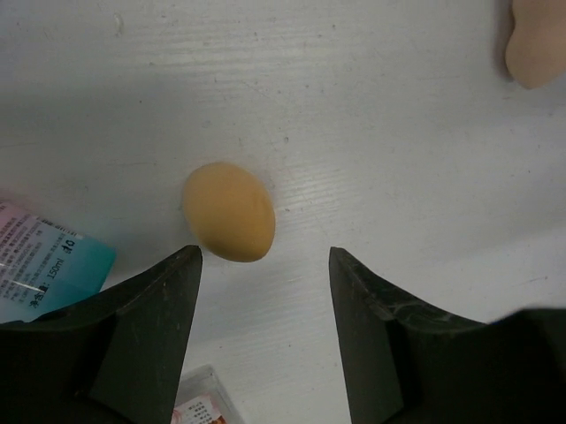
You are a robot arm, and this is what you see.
distance camera the tan egg-shaped sponge near (226, 203)
Options: 5.1 centimeters | 8.7 centimeters | 14.9 centimeters
14.9 centimeters

State whether the tan egg-shaped sponge near (226, 203) appears left or right of the gripper.
Options: right | left
left

